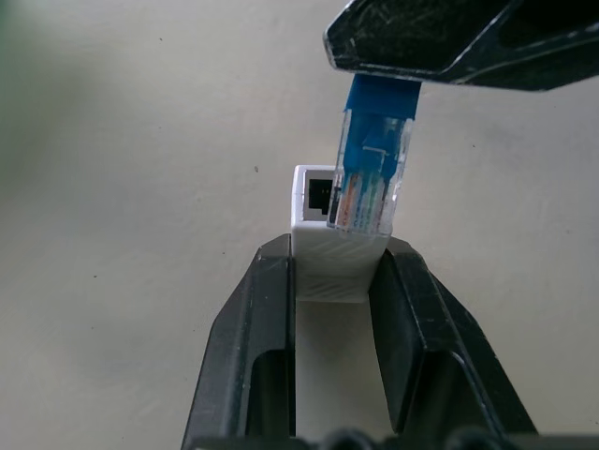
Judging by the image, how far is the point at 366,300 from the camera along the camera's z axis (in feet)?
0.314

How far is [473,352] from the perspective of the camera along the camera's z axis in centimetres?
6.1

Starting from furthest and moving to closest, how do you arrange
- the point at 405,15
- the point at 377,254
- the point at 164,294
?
the point at 164,294 > the point at 377,254 > the point at 405,15

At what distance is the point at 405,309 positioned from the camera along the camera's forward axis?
0.218ft

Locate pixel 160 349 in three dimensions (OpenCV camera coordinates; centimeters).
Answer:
(-3.8, 3.4, 10.1)

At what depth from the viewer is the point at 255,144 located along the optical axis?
0.409 feet

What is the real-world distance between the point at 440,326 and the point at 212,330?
4.1 centimetres

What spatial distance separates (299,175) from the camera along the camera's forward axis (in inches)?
3.40

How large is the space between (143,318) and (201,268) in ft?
0.069

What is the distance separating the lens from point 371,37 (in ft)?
0.207

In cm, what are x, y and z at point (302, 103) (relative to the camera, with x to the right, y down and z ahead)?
(0.1, -4.4, 13.1)

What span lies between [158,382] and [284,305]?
5.4 centimetres

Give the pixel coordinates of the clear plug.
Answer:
(372, 192)

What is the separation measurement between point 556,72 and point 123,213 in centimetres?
11.6

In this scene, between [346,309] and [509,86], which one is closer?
[509,86]

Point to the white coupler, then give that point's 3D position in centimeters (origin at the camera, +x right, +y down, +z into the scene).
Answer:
(322, 273), at (0.5, 1.1, 8.7)

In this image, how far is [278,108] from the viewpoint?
0.130 m

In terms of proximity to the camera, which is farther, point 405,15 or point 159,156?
point 159,156

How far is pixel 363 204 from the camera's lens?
7.3 centimetres
